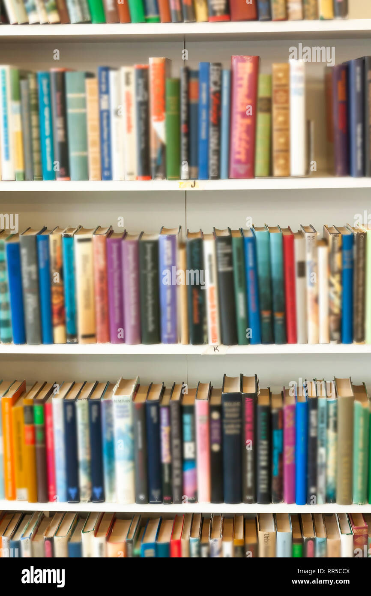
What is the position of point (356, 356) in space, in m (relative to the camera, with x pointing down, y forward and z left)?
(0.16, 1.58, -0.47)

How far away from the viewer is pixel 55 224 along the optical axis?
1.54 m

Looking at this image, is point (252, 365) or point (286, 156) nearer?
point (286, 156)

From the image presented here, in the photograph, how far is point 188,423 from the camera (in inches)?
54.9

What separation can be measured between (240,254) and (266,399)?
37 cm

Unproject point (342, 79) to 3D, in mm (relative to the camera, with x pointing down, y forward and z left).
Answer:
(-476, 1254, -342)

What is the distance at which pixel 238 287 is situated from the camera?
52.1 inches

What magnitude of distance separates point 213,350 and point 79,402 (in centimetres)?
35

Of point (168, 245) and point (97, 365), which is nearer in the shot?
point (168, 245)

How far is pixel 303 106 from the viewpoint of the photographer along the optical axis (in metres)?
1.24

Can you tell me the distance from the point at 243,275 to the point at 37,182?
1.69 ft

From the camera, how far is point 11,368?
1624 millimetres

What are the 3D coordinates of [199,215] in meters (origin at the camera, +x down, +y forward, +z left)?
(-0.22, 1.52, -0.04)

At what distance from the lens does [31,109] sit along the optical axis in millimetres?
1277

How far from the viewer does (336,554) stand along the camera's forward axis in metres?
1.44

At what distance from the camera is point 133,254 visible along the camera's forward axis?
4.33 ft

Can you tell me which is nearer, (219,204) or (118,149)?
(118,149)

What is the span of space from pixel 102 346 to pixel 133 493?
1.25ft

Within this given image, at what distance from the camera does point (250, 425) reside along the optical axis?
4.53ft

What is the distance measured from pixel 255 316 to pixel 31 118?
68 centimetres
